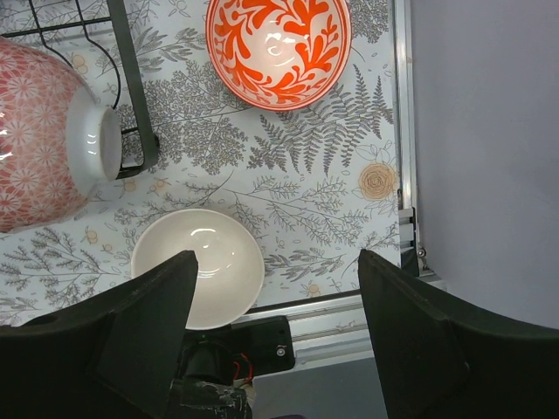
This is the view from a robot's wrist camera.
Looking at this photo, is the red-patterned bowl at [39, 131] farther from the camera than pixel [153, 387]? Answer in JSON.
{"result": true}
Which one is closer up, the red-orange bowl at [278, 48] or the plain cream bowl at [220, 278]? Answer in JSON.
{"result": "red-orange bowl"}
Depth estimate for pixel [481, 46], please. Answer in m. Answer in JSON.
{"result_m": 0.268}
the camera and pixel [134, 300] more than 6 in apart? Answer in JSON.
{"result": false}
